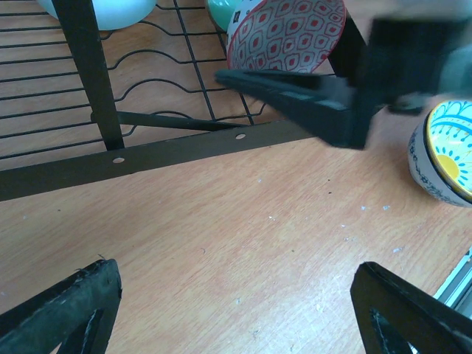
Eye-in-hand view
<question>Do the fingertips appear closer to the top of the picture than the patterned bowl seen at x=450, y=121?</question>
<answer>No</answer>
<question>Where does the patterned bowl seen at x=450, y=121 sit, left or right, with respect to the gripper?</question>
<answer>Right</answer>
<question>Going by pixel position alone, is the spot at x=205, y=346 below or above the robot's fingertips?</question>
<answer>Below</answer>
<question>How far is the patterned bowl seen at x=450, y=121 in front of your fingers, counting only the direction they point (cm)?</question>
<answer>About 25.2 cm</answer>
